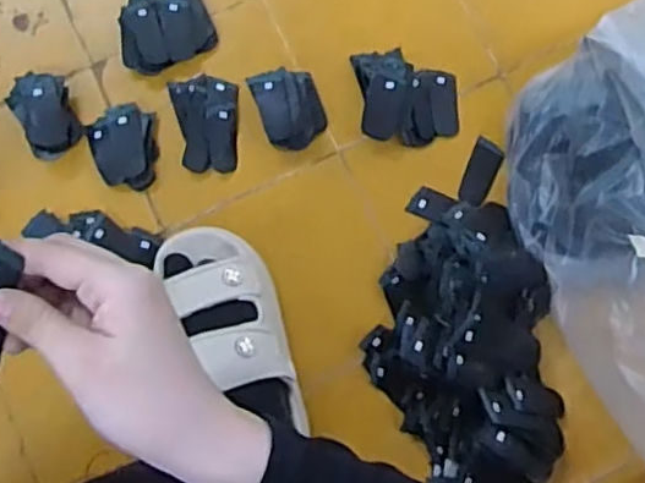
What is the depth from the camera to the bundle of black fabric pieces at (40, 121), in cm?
78.6
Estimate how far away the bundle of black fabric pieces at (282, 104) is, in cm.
80.4
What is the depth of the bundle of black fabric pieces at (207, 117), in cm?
78.6
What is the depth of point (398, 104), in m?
0.80
